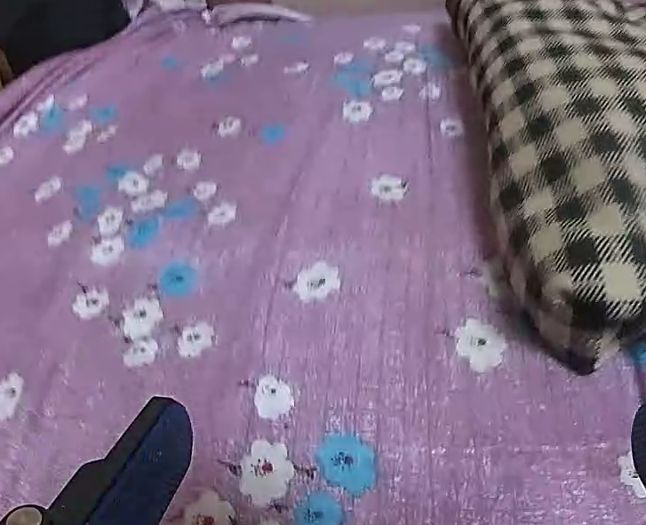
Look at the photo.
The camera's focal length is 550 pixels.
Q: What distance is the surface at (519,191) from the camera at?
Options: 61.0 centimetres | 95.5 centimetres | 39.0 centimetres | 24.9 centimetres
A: 24.9 centimetres
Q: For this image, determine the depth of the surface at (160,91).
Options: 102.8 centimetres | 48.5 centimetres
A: 48.5 centimetres
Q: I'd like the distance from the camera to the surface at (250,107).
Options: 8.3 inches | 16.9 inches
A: 16.9 inches
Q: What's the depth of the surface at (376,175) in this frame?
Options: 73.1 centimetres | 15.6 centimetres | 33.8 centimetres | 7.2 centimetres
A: 33.8 centimetres
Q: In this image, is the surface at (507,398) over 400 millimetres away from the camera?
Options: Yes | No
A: No
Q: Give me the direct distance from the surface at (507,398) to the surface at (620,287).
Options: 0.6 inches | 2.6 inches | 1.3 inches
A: 2.6 inches
